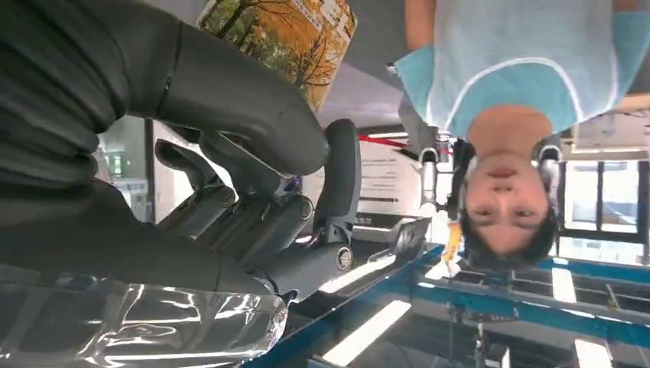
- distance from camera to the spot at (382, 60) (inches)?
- Its depth is about 129.6 inches.
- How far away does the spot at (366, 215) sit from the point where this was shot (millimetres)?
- Its depth is about 7946 millimetres.
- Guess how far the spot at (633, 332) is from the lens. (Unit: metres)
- 3.334 metres, roughly.
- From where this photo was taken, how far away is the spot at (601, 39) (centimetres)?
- 64.4 centimetres, roughly.
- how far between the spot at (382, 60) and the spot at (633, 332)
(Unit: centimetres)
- Around 374.3 centimetres, point to point.
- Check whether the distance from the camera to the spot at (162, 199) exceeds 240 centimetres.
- yes
